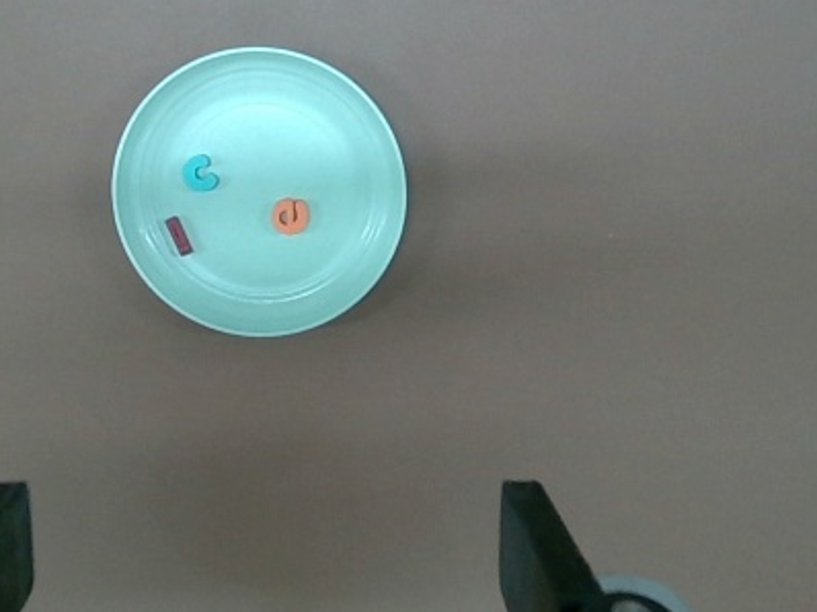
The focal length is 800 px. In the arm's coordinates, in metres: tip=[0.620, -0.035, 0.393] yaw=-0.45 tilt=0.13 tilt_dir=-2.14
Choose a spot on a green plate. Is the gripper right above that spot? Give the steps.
Green plate: at (286, 128)
Going straight down, the gripper lands at: (312, 163)
Offset right in the image ≈ -0.017 m
Offset up in the image ≈ 0.024 m
Image right, in the arm's axes = (cos(yaw), sin(yaw)) = (cos(-0.45), sin(-0.45)) = (0.900, -0.435)
Image up, in the arm's axes = (-sin(yaw), cos(yaw)) = (0.435, 0.900)
Move = offset right · image right + offset up · image up = -0.017 · (0.900, -0.435) + 0.024 · (0.435, 0.900) = (-0.005, 0.029) m
New position = tip + move = (0.620, -0.035) + (-0.005, 0.029) = (0.615, -0.006) m
Distance to move = √((-0.005)² + 0.029²) = 0.029 m
Lined up (within 0.02 m)? 0.029 ≥ 0.02, so no
